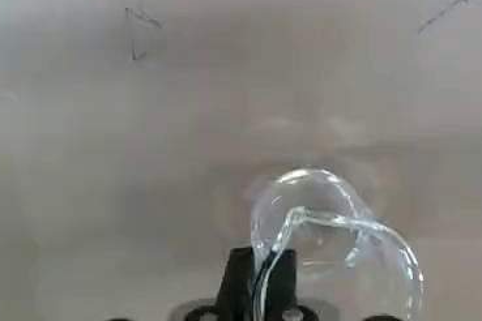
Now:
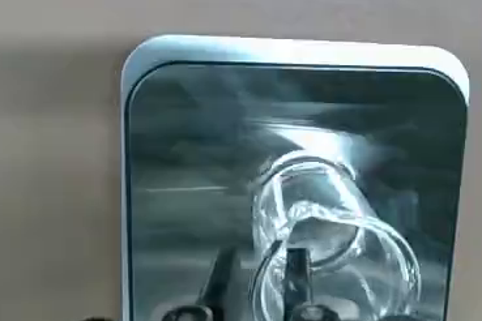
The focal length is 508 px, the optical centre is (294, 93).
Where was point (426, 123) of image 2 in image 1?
out of view
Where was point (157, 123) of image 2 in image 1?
out of view
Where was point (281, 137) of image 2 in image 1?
out of view
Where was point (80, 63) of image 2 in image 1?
out of view
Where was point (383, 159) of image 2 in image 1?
out of view
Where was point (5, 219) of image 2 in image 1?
out of view
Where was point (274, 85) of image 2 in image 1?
out of view
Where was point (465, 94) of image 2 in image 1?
out of view
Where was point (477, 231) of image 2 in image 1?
out of view
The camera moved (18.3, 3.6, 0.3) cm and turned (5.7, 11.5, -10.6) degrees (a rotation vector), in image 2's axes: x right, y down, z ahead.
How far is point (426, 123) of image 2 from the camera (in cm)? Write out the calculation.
Match in image 1: out of view, so can't triangulate
Depth ≈ 20.5 cm
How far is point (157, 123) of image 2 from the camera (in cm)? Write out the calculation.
Match in image 1: out of view, so can't triangulate
Depth ≈ 19.7 cm
